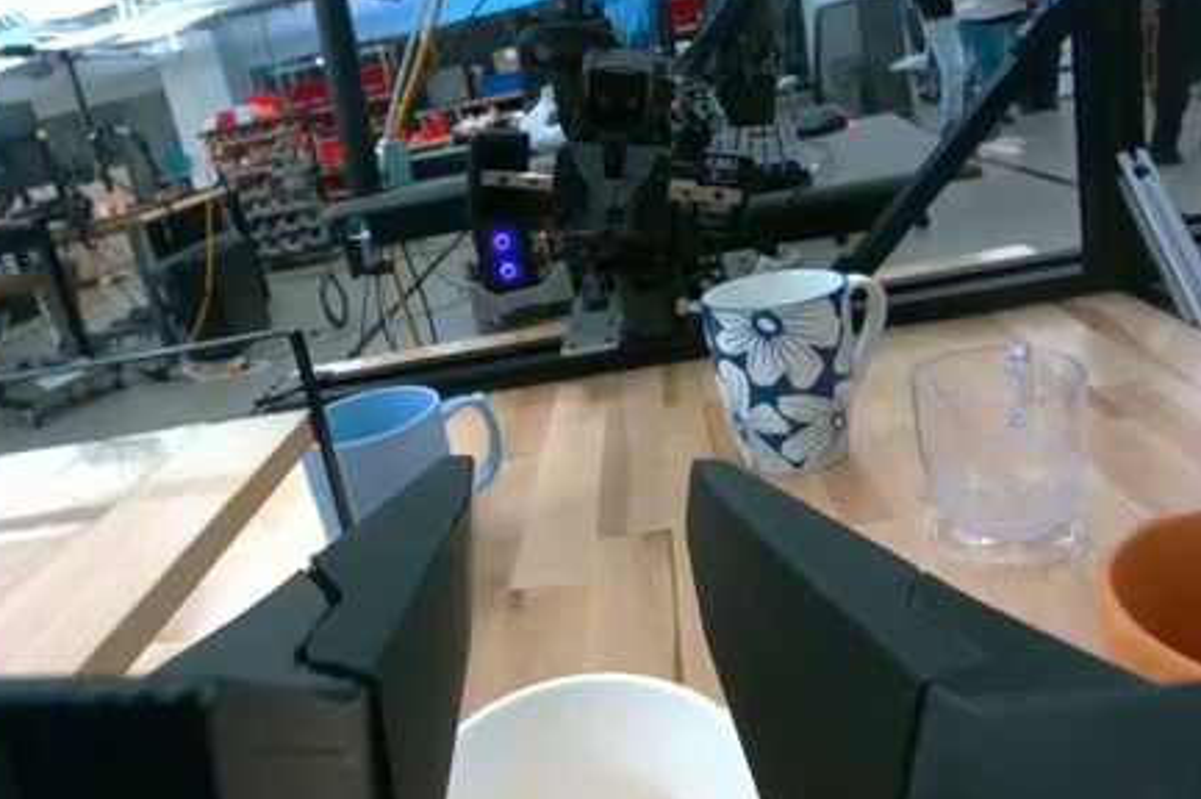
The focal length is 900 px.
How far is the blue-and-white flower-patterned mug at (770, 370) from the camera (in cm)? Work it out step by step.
Actual size ≈ 8.5 cm
Opposite edges: (716, 370), (863, 370)
Size in the image = 863 - 716 = 147 px
Depth = focal length * actual size / size in the image = 900 * 8.5 / 147 = 52.0 cm
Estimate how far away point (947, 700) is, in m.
0.06
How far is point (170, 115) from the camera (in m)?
4.71
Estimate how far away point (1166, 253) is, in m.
0.66
